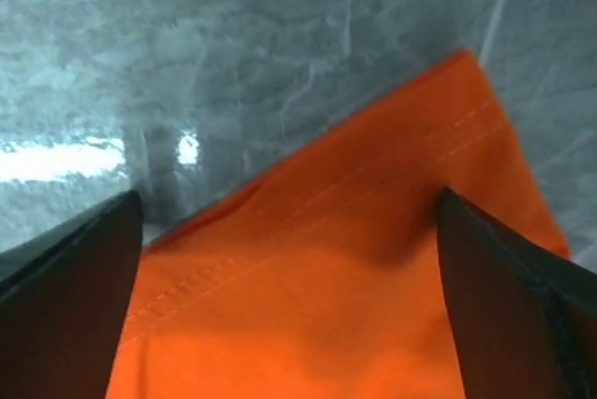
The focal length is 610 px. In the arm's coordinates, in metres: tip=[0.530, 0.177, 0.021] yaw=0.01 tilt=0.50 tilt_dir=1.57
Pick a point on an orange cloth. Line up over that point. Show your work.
Orange cloth: at (286, 372)
Where the gripper would land: (286, 205)
Error right in the image ≈ -0.002 m
Error up in the image ≈ -0.053 m
Image right, in the arm's axes = (cos(yaw), sin(yaw)) = (cos(0.01), sin(0.01)) = (1.000, 0.010)
Image up, in the arm's axes = (-sin(yaw), cos(yaw)) = (-0.010, 1.000)
Move = error right * image right + error up * image up = -0.002 * (1.000, 0.010) + (-0.053) * (-0.010, 1.000) = (-0.001, -0.053) m
Goal = tip + move = (0.530, 0.177) + (-0.001, -0.053) = (0.529, 0.124) m
Distance to move = sqrt((-0.001)^2 + (-0.053)^2) = 0.053 m
Lined up to begin with (within 0.02 m)? 0.053 >= 0.02, so no
